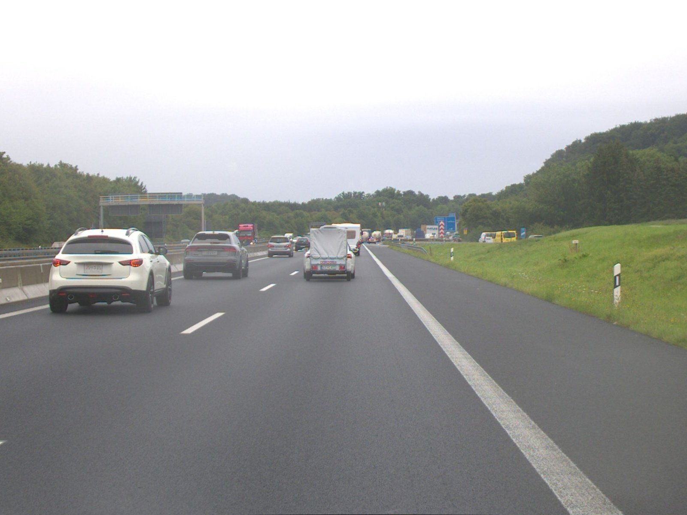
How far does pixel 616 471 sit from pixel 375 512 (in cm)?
202

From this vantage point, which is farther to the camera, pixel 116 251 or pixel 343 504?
pixel 116 251

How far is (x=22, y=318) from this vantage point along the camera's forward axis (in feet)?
88.9

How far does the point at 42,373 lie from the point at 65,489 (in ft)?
24.3

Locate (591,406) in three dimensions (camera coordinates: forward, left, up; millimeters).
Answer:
(13357, -2257, -1344)

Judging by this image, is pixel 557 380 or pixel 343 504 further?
pixel 557 380

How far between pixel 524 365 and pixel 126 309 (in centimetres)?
1361

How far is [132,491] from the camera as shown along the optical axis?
8.81m

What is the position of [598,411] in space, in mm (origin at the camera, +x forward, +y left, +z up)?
(12770, -2221, -1329)

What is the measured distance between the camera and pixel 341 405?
43.7ft

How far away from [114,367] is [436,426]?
19.6 ft

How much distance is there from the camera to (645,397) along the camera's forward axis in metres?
14.0

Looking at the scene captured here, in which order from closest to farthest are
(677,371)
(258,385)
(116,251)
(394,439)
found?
(394,439) → (258,385) → (677,371) → (116,251)

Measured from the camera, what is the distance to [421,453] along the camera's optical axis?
10390mm

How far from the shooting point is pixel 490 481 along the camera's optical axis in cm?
912

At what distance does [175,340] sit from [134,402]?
7.45 metres

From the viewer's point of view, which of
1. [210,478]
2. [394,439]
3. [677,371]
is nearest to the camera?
[210,478]

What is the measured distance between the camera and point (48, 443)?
424 inches

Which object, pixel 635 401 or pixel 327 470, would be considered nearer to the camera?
pixel 327 470

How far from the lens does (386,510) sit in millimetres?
8244

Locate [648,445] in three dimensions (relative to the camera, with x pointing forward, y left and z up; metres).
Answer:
(10.74, -2.23, -1.37)

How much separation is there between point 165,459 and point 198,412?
275 cm

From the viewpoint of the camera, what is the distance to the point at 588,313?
2864 cm
